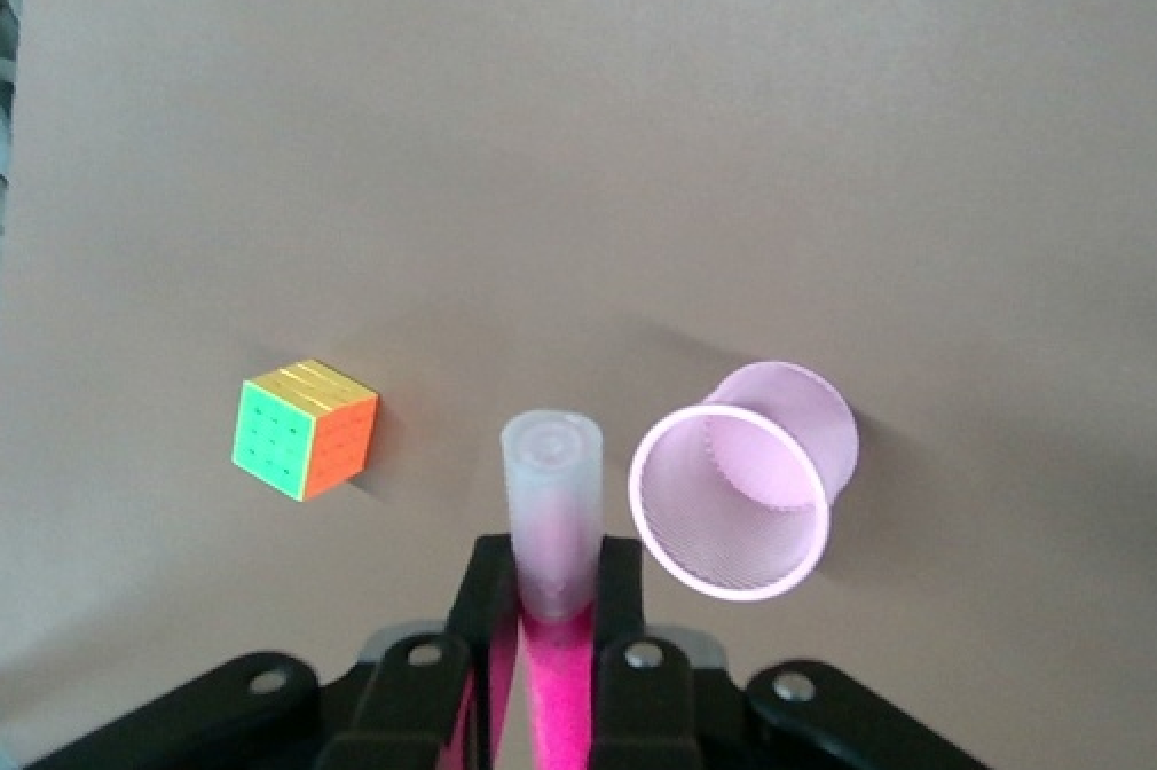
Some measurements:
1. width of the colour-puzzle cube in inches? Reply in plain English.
About 3.3 in.
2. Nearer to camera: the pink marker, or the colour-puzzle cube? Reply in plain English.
The pink marker is in front.
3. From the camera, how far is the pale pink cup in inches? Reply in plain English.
Depth: 18.9 in.
